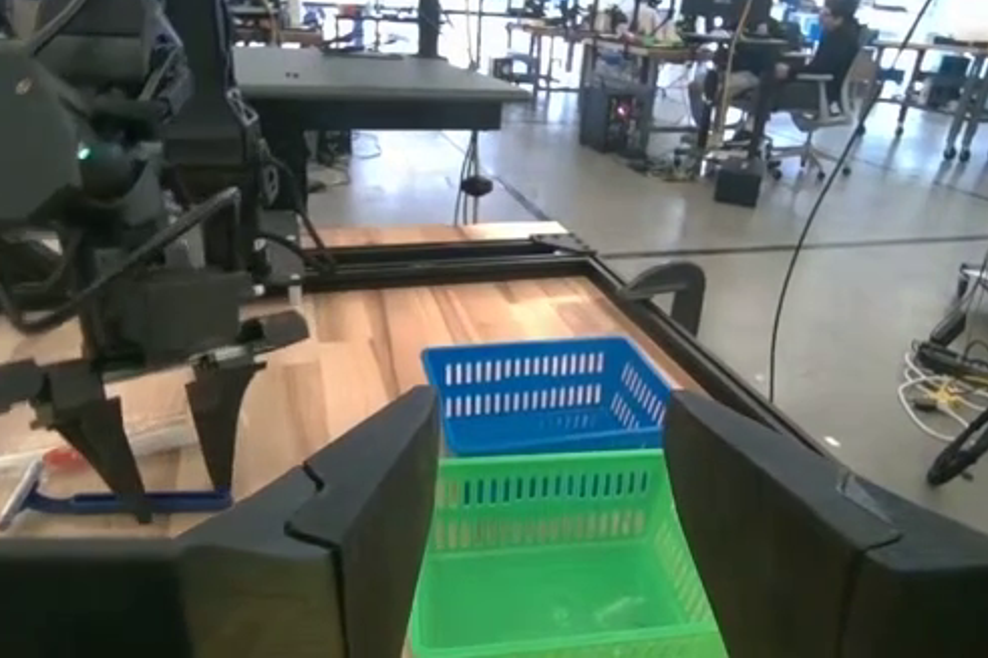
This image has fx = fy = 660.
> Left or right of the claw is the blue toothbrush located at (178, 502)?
left
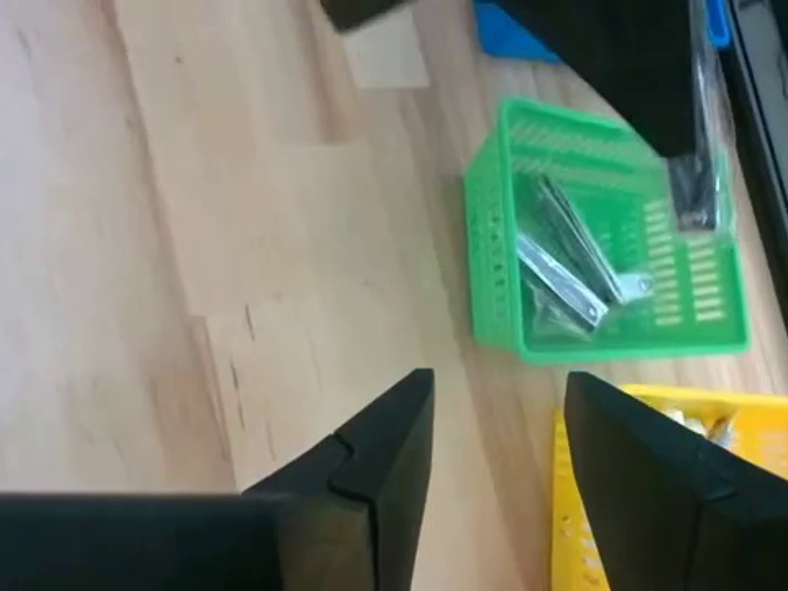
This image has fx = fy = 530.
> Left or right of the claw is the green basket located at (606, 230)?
right
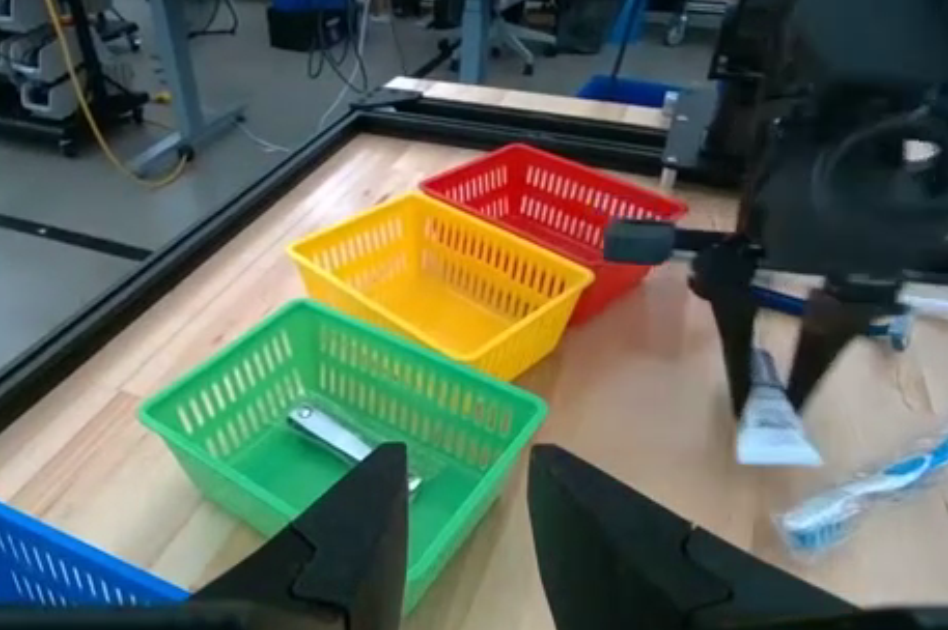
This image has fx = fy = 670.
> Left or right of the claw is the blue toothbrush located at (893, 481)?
right
